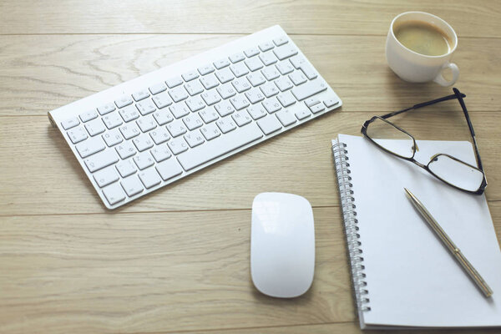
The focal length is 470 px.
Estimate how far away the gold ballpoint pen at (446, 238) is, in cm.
63.4
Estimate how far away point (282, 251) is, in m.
0.584
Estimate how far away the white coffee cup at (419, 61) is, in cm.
79.1
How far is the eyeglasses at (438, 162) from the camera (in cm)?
72.7
